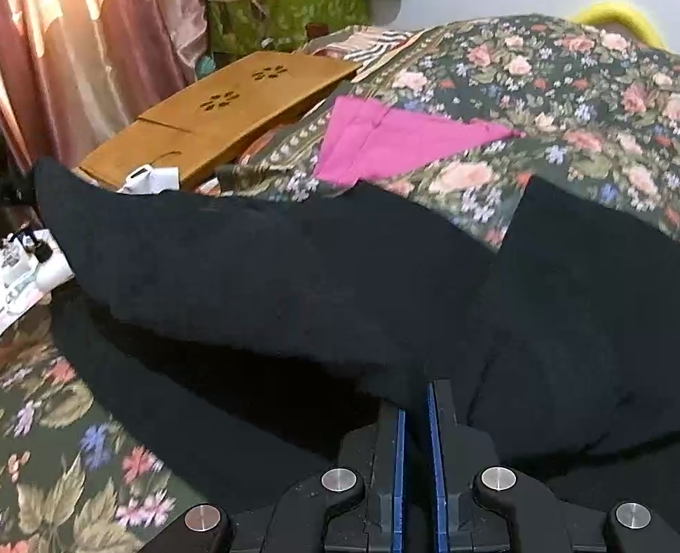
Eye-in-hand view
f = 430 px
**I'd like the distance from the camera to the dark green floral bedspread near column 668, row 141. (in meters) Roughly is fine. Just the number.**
0.39

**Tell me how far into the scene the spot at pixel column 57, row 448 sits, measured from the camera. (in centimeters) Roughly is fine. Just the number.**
16

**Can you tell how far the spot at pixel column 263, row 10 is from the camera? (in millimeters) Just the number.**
1409

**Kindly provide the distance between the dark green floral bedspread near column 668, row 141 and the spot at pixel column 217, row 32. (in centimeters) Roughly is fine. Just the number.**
180

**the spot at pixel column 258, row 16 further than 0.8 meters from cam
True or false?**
true

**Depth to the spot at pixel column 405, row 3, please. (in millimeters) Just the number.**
1510

